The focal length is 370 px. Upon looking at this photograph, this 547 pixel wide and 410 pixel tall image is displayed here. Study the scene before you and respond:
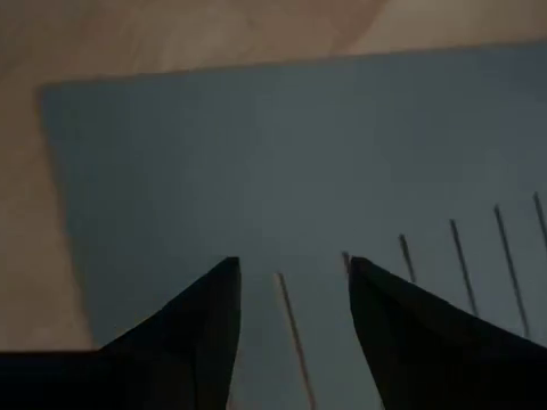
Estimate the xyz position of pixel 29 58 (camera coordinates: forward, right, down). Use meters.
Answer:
(0.134, -0.091, -0.054)

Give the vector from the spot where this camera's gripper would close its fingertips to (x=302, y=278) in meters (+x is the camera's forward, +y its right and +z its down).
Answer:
(0.055, 0.005, 0.013)

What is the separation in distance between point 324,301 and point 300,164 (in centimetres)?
6.3

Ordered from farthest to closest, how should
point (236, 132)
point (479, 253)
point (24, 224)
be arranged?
1. point (479, 253)
2. point (236, 132)
3. point (24, 224)

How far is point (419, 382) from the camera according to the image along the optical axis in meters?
0.069

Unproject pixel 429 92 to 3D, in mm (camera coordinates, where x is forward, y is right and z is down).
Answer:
(203, 85, -61)

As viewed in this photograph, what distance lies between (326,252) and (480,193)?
103 millimetres

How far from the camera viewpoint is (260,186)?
16.2 centimetres

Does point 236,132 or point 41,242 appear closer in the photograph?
point 41,242

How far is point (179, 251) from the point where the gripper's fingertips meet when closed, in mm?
58

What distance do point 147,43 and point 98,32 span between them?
0.019 m

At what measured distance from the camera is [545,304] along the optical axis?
8.52 inches

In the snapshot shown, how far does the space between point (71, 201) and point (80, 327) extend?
46mm

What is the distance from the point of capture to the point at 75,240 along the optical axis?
0.437ft

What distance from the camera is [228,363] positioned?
85 millimetres

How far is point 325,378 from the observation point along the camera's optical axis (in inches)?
6.41

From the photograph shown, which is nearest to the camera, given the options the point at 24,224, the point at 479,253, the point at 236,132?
the point at 24,224

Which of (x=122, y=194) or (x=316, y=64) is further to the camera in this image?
(x=316, y=64)

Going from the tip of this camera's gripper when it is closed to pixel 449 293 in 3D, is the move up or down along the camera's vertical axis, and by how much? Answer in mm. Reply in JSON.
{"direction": "down", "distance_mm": 26}

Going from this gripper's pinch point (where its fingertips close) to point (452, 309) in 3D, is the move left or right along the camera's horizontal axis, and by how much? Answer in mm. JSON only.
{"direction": "right", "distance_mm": 28}

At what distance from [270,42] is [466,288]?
0.161m

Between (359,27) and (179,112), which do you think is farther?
(359,27)

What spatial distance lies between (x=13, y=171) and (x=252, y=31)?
114 millimetres

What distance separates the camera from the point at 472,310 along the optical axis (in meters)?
0.197

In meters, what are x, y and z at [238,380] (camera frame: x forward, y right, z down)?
(0.149, -0.014, 0.072)

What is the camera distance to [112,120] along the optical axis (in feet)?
0.467

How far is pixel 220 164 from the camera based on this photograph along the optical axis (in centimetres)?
15.6
